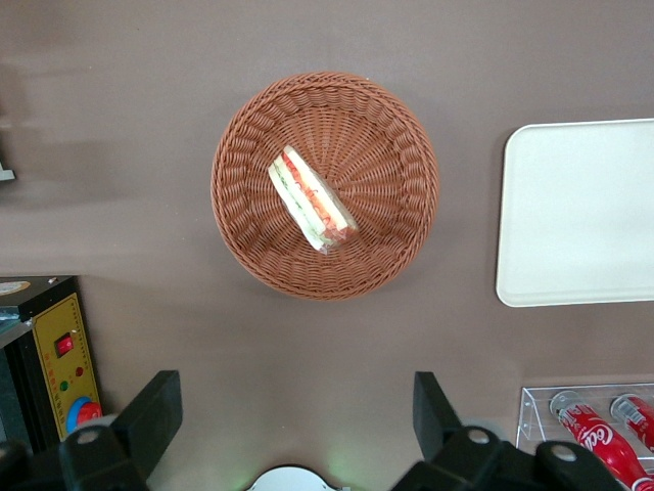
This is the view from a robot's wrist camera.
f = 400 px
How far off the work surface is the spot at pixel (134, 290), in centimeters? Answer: 0.0
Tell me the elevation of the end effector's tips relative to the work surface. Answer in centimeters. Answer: 42.3
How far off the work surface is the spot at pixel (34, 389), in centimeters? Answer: 13.1
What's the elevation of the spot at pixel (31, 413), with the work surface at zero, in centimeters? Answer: 13.5
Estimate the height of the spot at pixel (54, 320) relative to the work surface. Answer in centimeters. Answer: 7.1
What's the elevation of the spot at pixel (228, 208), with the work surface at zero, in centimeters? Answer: 4.6
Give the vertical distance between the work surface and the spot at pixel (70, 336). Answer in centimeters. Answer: 4.8
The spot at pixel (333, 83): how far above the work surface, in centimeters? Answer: 6.2
